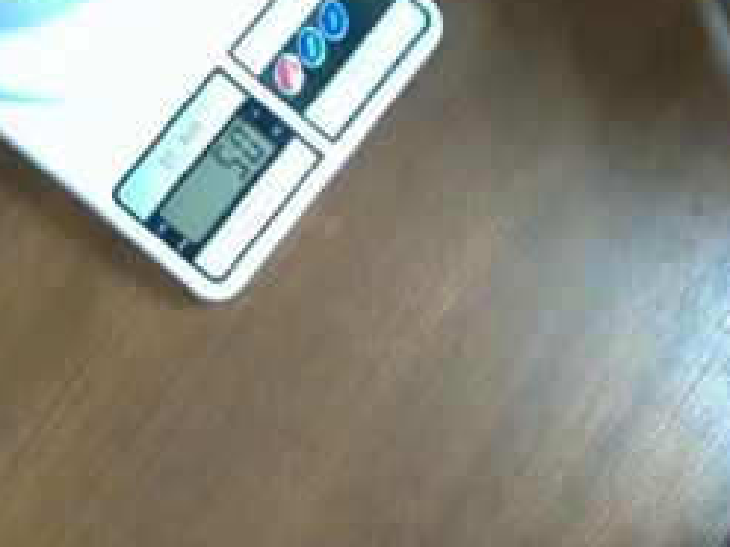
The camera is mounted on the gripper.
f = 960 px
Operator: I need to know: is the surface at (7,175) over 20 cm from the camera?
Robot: yes
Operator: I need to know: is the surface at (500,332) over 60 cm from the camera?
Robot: no
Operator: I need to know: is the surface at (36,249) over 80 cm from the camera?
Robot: no
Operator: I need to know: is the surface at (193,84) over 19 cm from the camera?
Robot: yes
